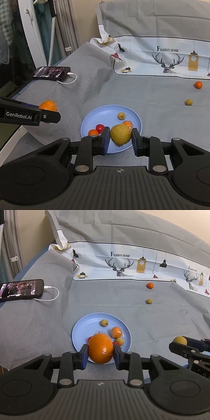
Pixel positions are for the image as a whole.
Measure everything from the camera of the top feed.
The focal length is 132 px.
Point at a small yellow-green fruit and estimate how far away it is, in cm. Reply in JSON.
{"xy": [121, 134], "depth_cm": 12.6}
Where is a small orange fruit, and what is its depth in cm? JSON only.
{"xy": [198, 85], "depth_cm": 54.9}
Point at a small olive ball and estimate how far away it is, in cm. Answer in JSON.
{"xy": [189, 102], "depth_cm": 48.4}
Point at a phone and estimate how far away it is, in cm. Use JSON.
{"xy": [52, 72], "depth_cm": 43.2}
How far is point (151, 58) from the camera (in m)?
0.736
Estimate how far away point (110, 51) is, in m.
0.671
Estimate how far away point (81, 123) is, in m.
0.428
